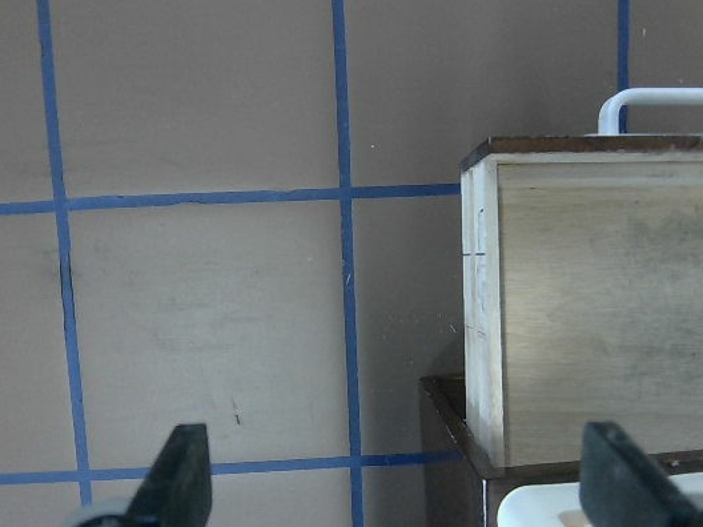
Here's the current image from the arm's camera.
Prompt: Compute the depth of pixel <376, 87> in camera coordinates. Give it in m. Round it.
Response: 0.53 m

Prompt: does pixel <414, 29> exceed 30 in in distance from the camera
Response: no

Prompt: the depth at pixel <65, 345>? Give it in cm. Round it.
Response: 53 cm

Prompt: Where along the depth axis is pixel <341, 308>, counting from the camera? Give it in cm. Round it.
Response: 54 cm

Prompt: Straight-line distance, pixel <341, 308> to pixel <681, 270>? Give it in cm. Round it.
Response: 26 cm

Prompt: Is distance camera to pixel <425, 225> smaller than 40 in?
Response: yes

